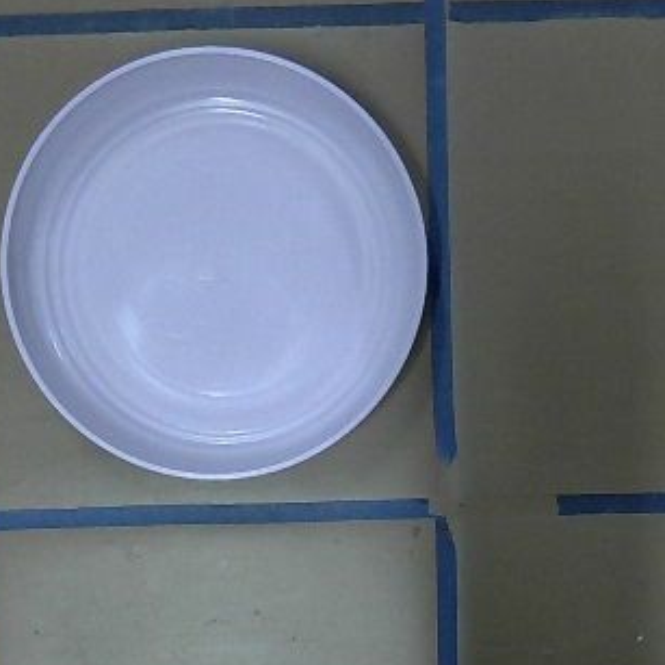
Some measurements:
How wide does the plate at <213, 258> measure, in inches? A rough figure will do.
Roughly 8 inches

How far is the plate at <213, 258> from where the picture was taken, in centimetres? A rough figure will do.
Roughly 49 centimetres

